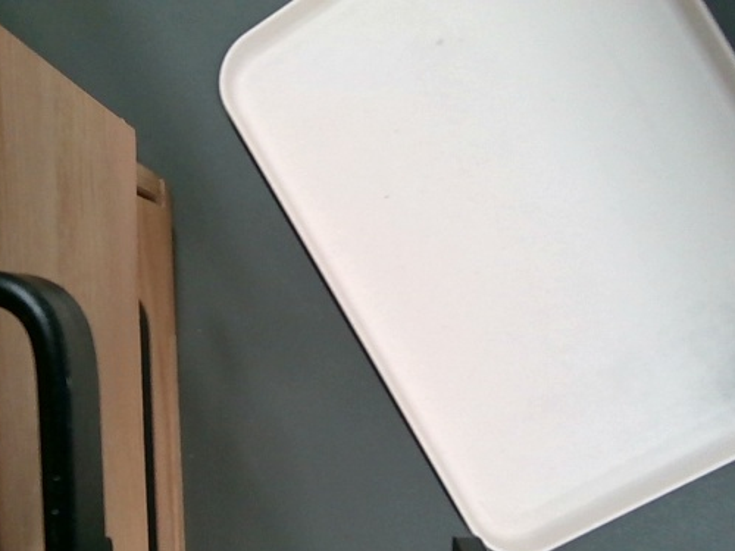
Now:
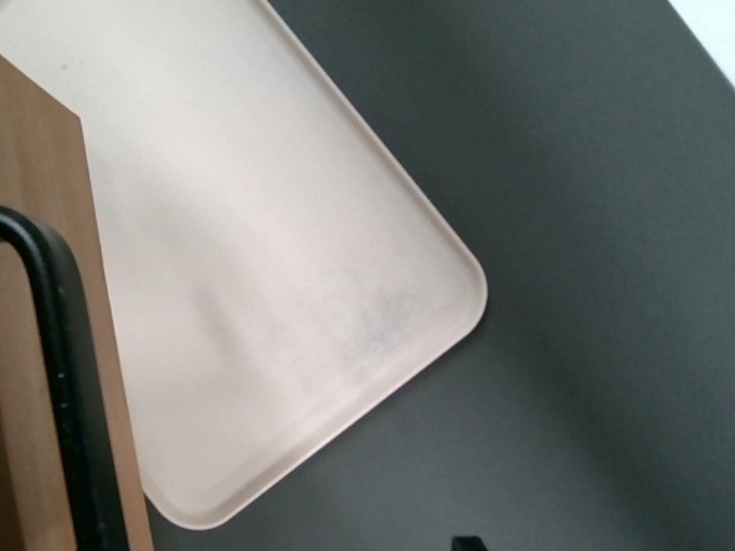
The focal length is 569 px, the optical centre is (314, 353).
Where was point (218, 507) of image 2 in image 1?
[533, 537]
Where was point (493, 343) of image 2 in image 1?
out of view
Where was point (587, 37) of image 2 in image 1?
out of view
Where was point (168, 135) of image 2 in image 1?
[545, 134]
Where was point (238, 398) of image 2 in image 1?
[574, 425]
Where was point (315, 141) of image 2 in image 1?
[713, 162]
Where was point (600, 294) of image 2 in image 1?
out of view
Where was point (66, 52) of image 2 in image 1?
[445, 29]
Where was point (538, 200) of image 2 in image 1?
out of view
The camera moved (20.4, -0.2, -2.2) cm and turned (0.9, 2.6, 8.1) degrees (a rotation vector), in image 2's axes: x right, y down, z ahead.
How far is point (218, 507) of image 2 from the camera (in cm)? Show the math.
In image 1: (533, 537)
Lens distortion: small
Without the rotation = (533, 537) rotated by (-0.9, -2.6, -8.1) degrees = (529, 513)
Disparity in x = 529 - 218 = 311 px
Pixels from centre = 529 - 314 = 215 px
Depth = (focal length * move right - pixels from centre * move ahead) / disparity = (569 * 20.4 - 215 * (-2.2)) / 311 = (11607.6 - (-473)) / 311 = 12080.6 / 311 = 38.8 cm
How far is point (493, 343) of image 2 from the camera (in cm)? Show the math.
In image 1: out of view, so can't triangulate
Estimated depth: about 36.8 cm
